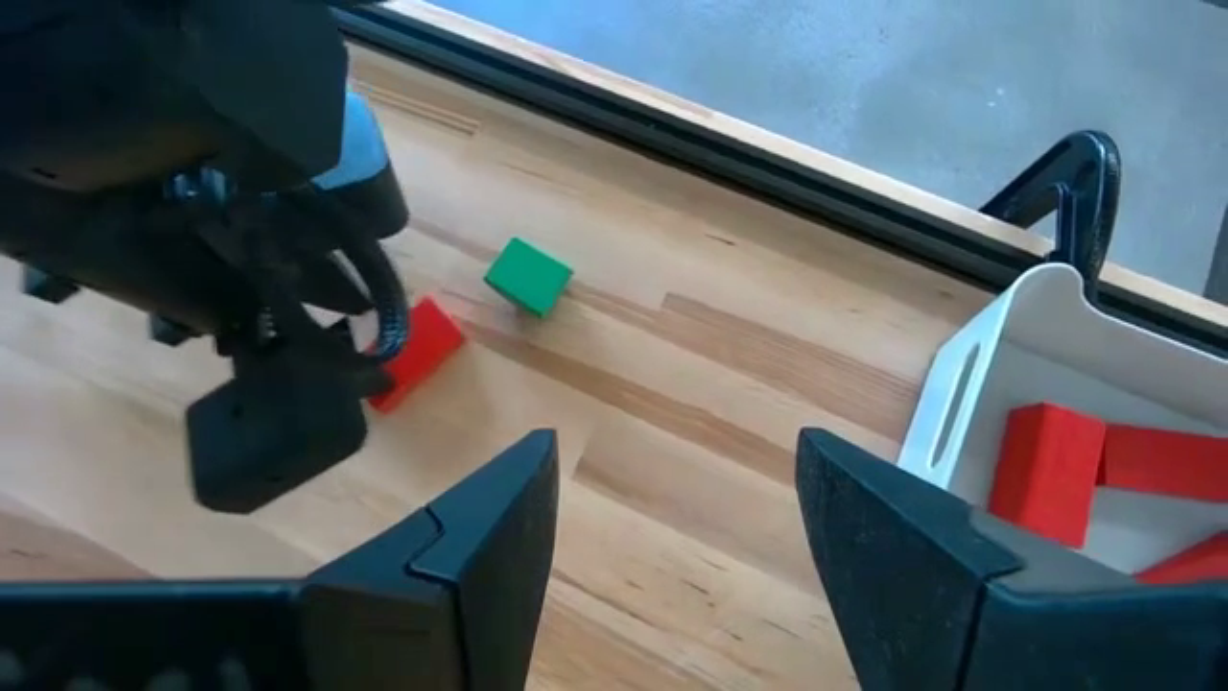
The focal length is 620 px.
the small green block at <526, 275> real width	38 mm
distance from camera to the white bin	326 mm
